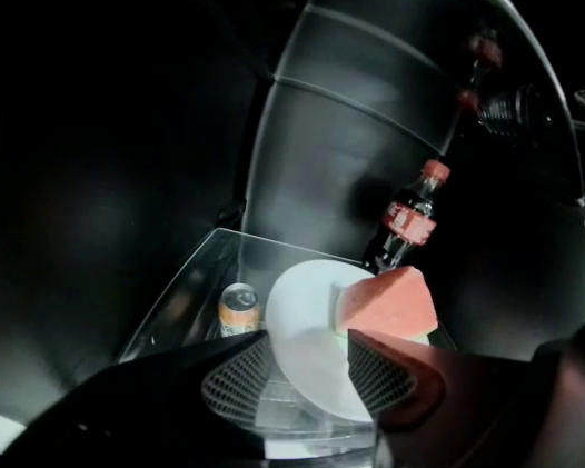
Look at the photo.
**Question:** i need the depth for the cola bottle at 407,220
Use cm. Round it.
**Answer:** 16 cm.

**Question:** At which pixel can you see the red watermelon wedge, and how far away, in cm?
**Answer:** 390,300, 10 cm

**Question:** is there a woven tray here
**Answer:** No.

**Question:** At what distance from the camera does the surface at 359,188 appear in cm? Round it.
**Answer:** 25 cm.

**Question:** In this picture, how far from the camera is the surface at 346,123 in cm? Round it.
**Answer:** 21 cm.

